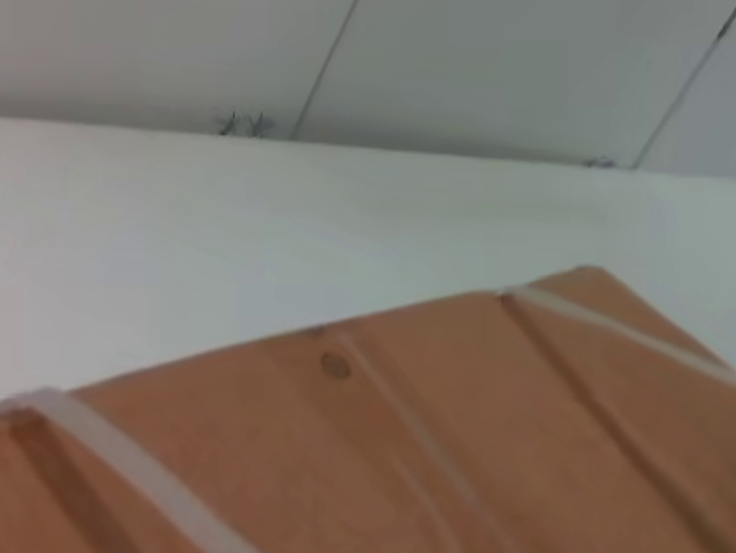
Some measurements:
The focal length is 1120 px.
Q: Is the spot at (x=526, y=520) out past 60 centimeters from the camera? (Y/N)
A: N
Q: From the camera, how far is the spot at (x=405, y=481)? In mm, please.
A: 424 millimeters
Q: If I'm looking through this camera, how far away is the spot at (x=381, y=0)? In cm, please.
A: 66.3 centimeters
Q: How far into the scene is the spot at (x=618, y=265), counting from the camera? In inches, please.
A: 28.1 inches
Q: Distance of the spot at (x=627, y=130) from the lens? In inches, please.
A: 33.9 inches
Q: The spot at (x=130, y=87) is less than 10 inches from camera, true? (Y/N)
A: N
